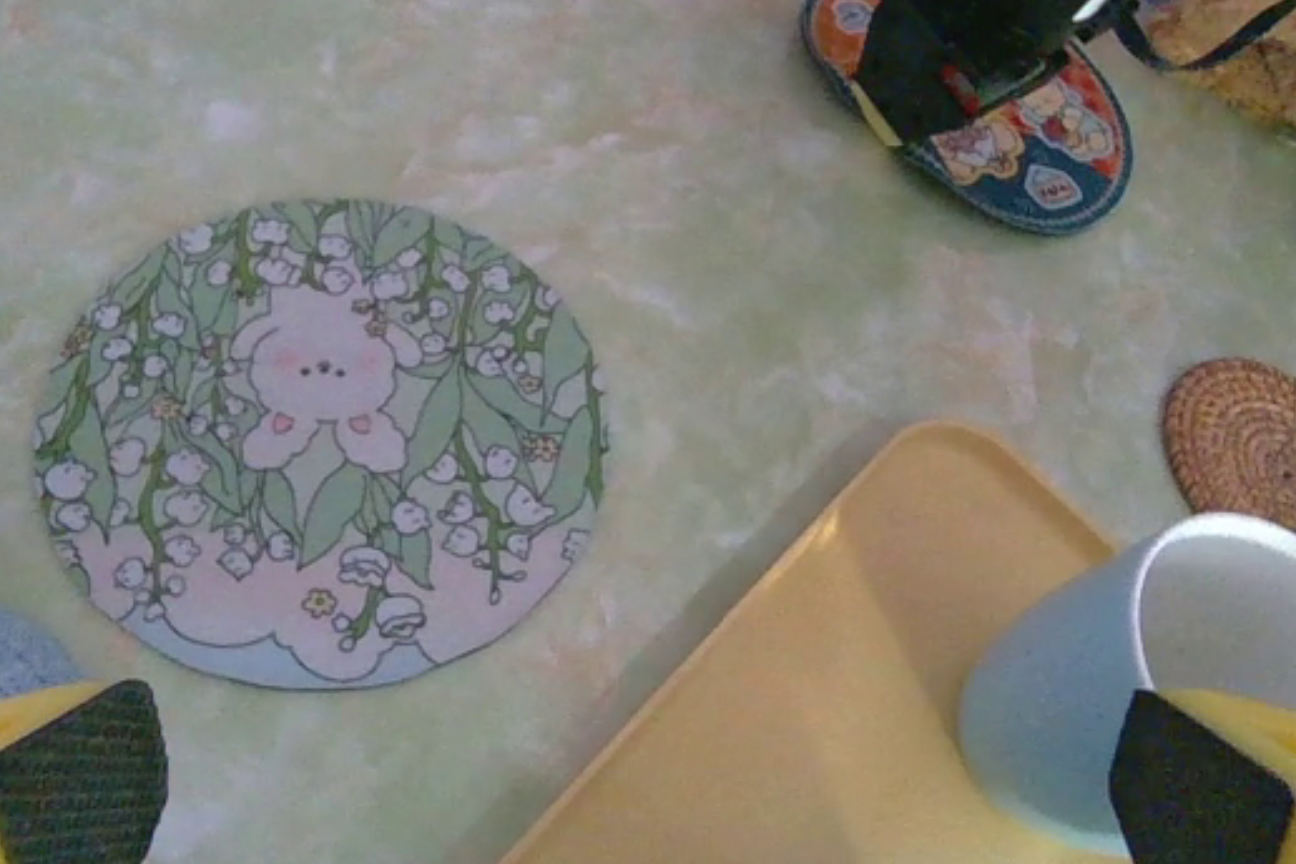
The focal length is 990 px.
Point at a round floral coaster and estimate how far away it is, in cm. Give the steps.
Position in the image: (325, 418)
Opposite edges: (36, 444), (606, 444)
Span in the image = 606 − 36 = 570 px
Physical span ≈ 17.9 cm
Distance = focal length × physical span ÷ span in the image = 990 × 17.9 ÷ 570 = 31.1 cm
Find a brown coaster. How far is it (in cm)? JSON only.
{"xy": [1257, 443], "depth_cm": 41.5}
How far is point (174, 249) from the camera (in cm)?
34.3
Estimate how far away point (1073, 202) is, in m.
0.47
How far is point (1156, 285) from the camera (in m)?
0.46
